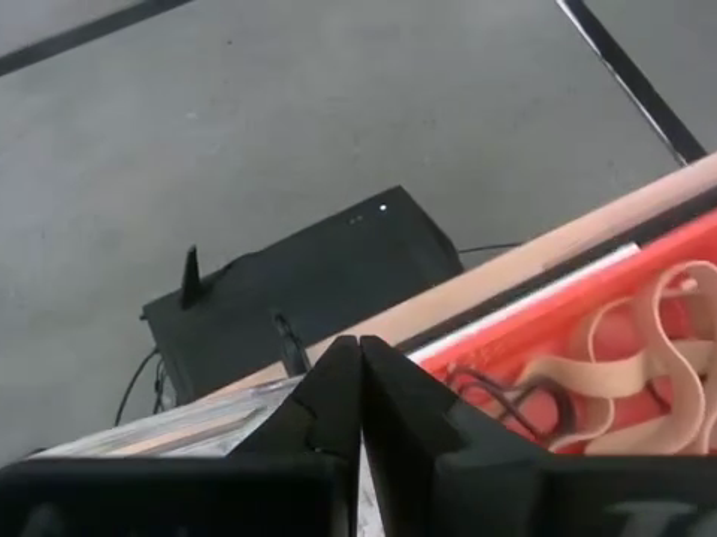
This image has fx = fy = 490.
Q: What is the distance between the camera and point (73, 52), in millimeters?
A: 1508 millimeters
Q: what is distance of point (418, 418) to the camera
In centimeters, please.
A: 6.9 centimeters
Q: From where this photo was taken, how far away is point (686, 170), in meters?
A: 0.409 meters
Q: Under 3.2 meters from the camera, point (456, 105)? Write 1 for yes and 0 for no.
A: 1
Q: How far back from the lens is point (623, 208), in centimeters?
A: 39.1 centimeters
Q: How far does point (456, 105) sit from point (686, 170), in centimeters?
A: 114.0 centimeters
